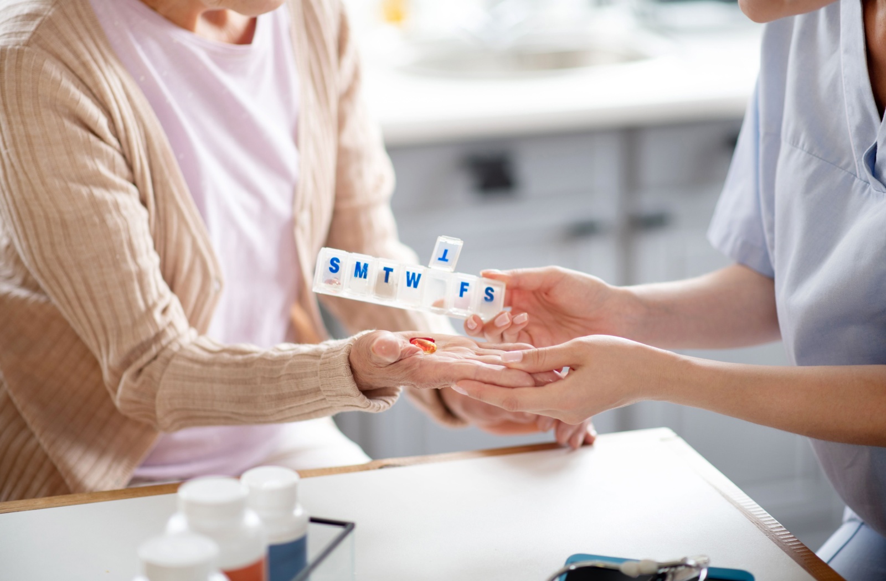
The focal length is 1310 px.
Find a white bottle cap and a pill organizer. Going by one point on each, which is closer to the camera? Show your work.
White bottle cap: at (212, 498), depth: about 78.3 cm
Pill organizer: at (410, 283), depth: about 115.7 cm
Comparison: 78.3 < 115.7
Closer: white bottle cap
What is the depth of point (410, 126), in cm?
159.5
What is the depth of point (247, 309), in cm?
130.0
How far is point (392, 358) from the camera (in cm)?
104.4
